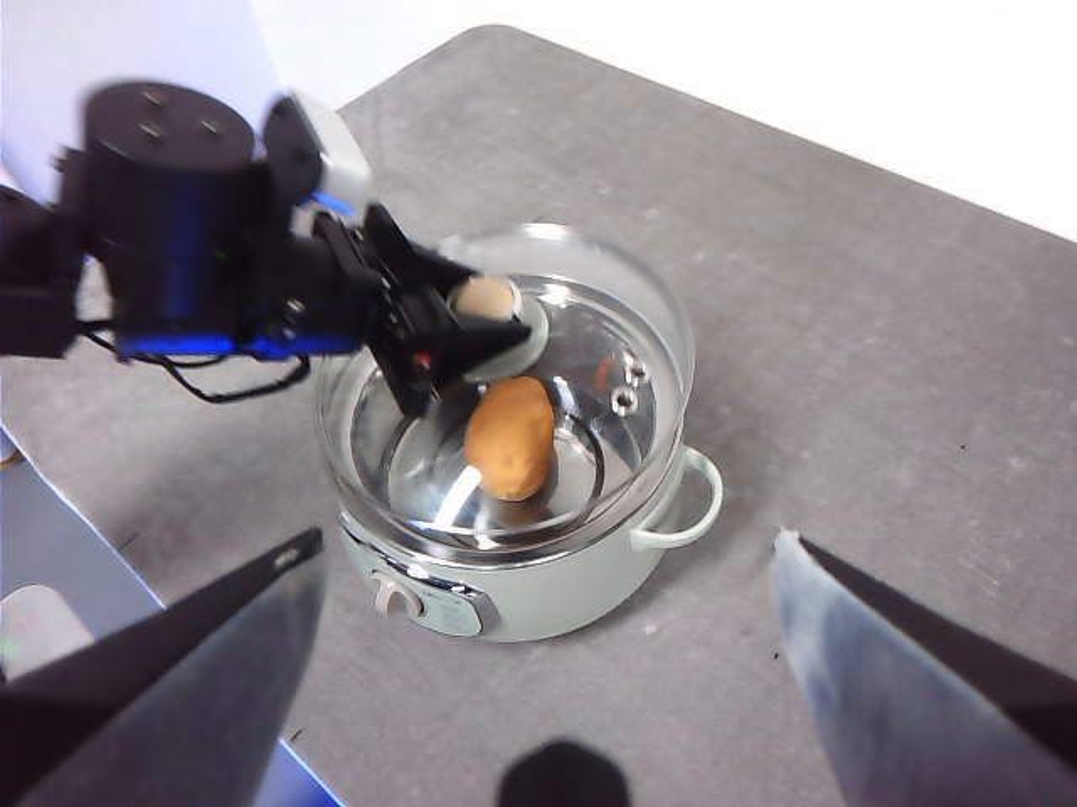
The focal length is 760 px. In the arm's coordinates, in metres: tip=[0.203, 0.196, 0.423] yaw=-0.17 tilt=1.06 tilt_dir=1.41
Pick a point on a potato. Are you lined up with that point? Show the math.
Potato: pixel (509, 436)
Spot straight below the gripper: below the image
Error right in the image: about -0.033 m
Error up in the image: about 0.246 m
Image right, in the arm's axes = (cos(yaw), sin(yaw)) = (cos(-0.17), sin(-0.17)) = (0.986, -0.169)
Image up, in the arm's axes = (-sin(yaw), cos(yaw)) = (0.169, 0.986)
Move = error right * image right + error up * image up = -0.033 * (0.986, -0.169) + 0.246 * (0.169, 0.986) = (0.009, 0.248) m
New position = tip + move = (0.203, 0.196) + (0.009, 0.248) = (0.212, 0.444) m
Length of the move = sqrt(0.009^2 + 0.248^2) = 0.248 m
Lined up (within 0.02 m)? 0.248 >= 0.02, so no
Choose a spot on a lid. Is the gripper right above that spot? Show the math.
Lid: pixel (598, 311)
Spot straight below the gripper: below the image
Error right in the image: about 0.029 m
Error up in the image: about 0.320 m
Image right, in the arm's axes = (cos(yaw), sin(yaw)) = (cos(-0.17), sin(-0.17)) = (0.986, -0.169)
Image up, in the arm's axes = (-sin(yaw), cos(yaw)) = (0.169, 0.986)
Move = error right * image right + error up * image up = 0.029 * (0.986, -0.169) + 0.320 * (0.169, 0.986) = (0.083, 0.311) m
New position = tip + move = (0.203, 0.196) + (0.083, 0.311) = (0.286, 0.507) m
Length of the move = sqrt(0.083^2 + 0.311^2) = 0.322 m
Lined up (within 0.02 m)? 0.322 >= 0.02, so no
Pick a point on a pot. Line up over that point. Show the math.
Pot: pixel (557, 580)
Spot straight below the gripper: below the image
Error right in the image: about 0.000 m
Error up in the image: about 0.140 m
Image right, in the arm's axes = (cos(yaw), sin(yaw)) = (cos(-0.17), sin(-0.17)) = (0.986, -0.169)
Image up, in the arm's axes = (-sin(yaw), cos(yaw)) = (0.169, 0.986)
Move = error right * image right + error up * image up = 0.000 * (0.986, -0.169) + 0.140 * (0.169, 0.986) = (0.024, 0.138) m
New position = tip + move = (0.203, 0.196) + (0.024, 0.138) = (0.227, 0.334) m
Length of the move = sqrt(0.024^2 + 0.138^2) = 0.140 m
Lined up before the move (within 0.02 m)? 0.140 >= 0.02, so no
